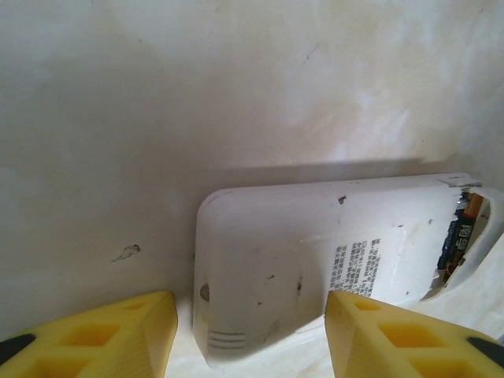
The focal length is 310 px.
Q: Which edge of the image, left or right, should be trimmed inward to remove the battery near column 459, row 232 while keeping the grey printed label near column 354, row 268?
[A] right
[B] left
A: [A] right
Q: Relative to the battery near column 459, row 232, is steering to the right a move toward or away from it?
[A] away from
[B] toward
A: [B] toward
